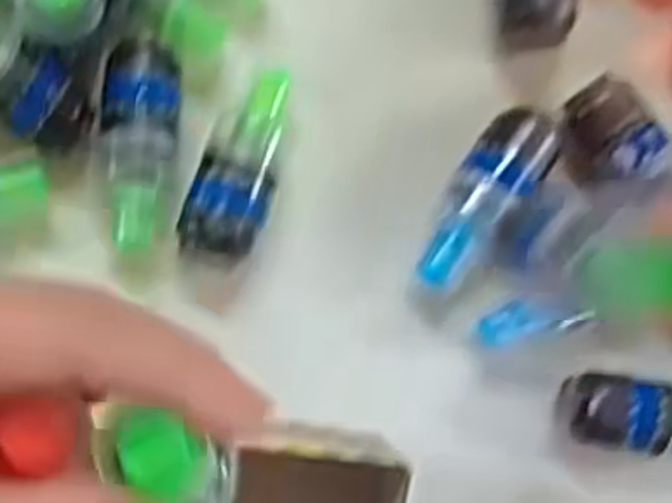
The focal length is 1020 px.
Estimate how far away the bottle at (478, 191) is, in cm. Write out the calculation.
Opposite edges: (546, 112), (416, 287)
Actual size ≈ 8.5 cm
Size in pixels = √((546 − 416)² + (287 − 112)²) = 218 px
Distance = focal length × actual size ÷ size in pixels = 1020 × 8.5 ÷ 218 = 39.8 cm
